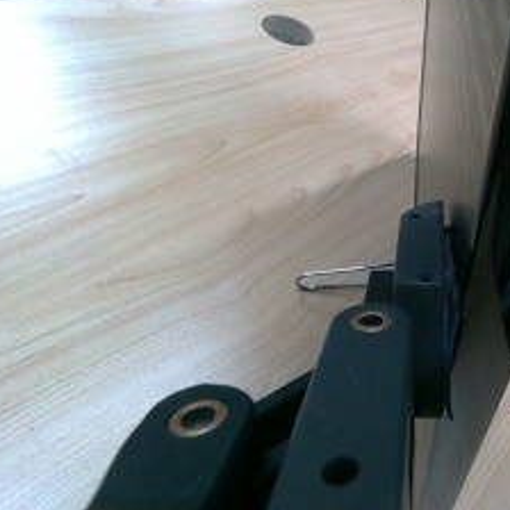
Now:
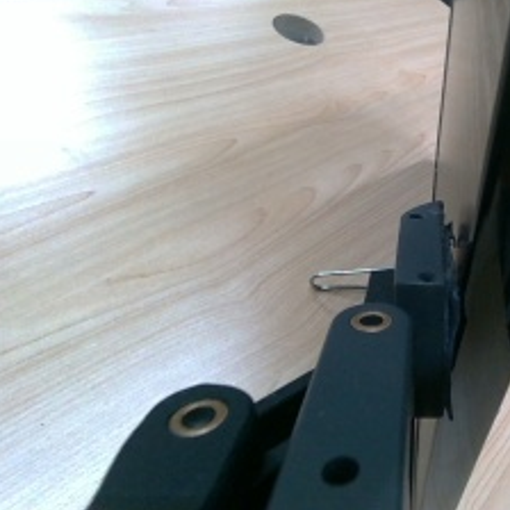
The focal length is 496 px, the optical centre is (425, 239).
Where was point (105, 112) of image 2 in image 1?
[94, 115]
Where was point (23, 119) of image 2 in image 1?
[10, 122]
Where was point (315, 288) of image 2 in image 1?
[301, 288]
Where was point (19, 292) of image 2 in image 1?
[7, 296]
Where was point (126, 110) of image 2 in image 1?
[115, 112]
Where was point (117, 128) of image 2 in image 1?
[106, 131]
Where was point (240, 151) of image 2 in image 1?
[230, 152]
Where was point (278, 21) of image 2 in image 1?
[268, 22]
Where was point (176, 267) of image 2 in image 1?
[167, 269]
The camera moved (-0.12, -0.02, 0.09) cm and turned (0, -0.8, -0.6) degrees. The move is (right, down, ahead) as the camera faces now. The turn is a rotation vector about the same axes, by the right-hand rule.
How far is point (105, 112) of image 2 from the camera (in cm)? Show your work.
Same point in image 1: (94, 115)
Lens distortion: small
With the camera's turn undone = (94, 115) rotated by (0, 0.8, 0.6) degrees = (105, 113)
Parallax in y = 113 − 112 = 1 px, too small to triangulate
Estimated depth ≈ 31.8 cm
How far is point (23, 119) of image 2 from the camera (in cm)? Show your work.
Same point in image 1: (10, 122)
Lens distortion: too large to triangulate
Estimated depth ≈ 29.2 cm
